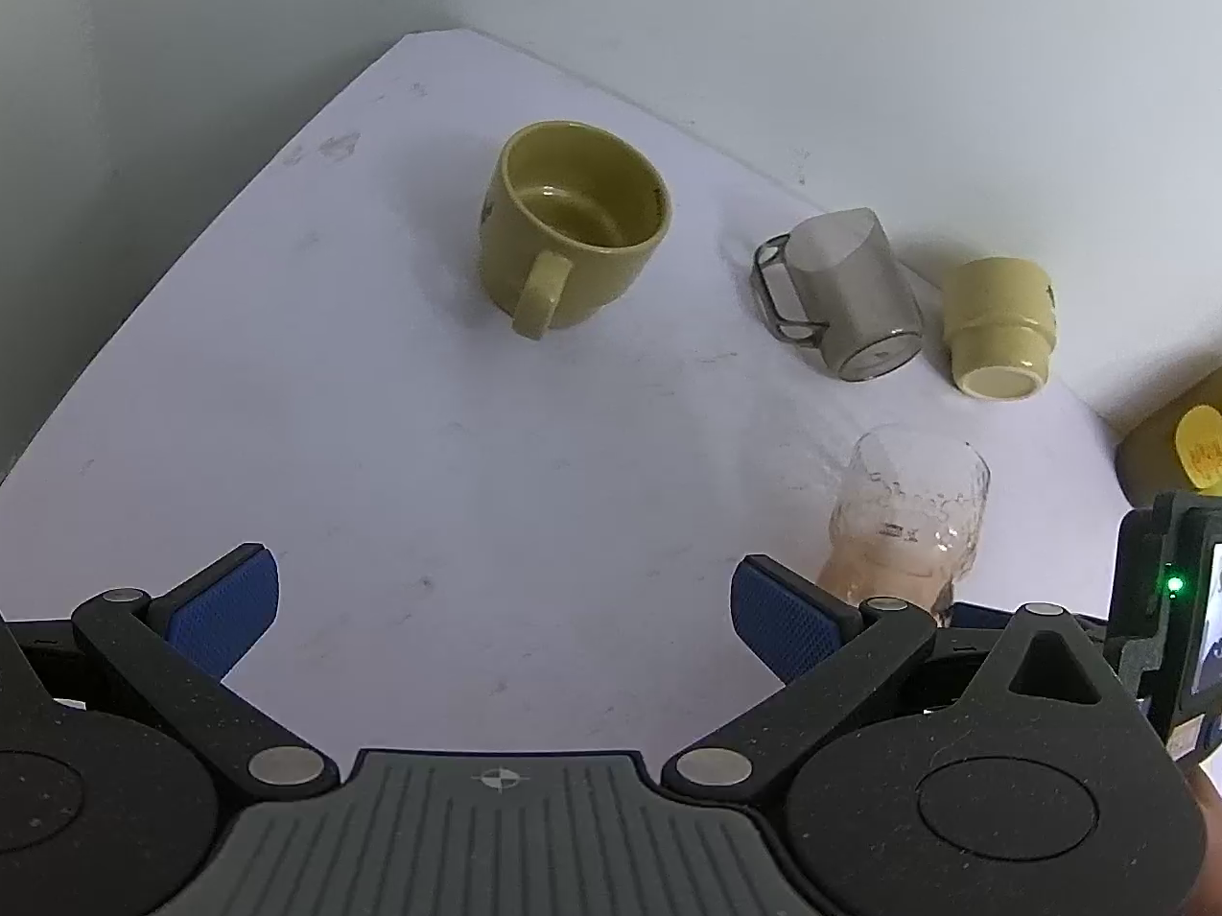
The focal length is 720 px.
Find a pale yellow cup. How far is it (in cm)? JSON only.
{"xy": [574, 211], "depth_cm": 37.6}
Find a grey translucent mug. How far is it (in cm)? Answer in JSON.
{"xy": [861, 319], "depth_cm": 38.0}
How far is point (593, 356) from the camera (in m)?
0.374
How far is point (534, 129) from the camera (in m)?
0.336
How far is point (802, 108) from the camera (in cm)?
44.9
